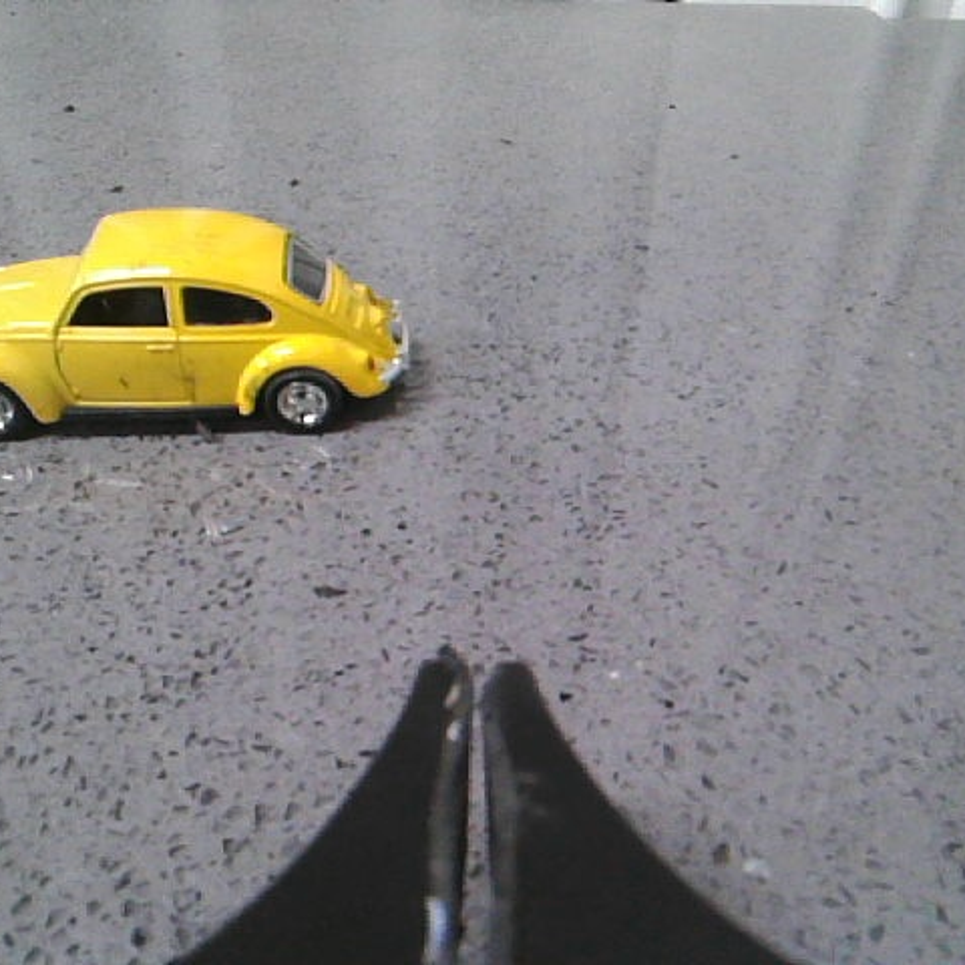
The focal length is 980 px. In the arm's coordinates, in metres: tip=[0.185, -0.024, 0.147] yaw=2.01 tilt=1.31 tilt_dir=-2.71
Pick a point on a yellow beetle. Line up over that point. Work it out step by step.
Yellow beetle: pixel (157, 320)
Spot straight below the gripper: (480, 911)
Error right in the picture ≈ -0.067 m
Error up in the picture ≈ 0.118 m
Picture right, in the arm's axes = (cos(yaw), sin(yaw)) = (cos(2.01), sin(2.01)) = (-0.425, 0.905)
Picture up, in the arm's axes = (-sin(yaw), cos(yaw)) = (-0.905, -0.425)
Move = error right × picture right + error up × picture up = -0.067 × (-0.425, 0.905) + 0.118 × (-0.905, -0.425) = (-0.078, -0.111) m
New position = tip + move = (0.185, -0.024) + (-0.078, -0.111) = (0.107, -0.135) m
Length of the move = √((-0.078)² + (-0.111)²) = 0.136 m
Lined up to begin with (within 0.02 m)? 0.136 ≥ 0.02, so no
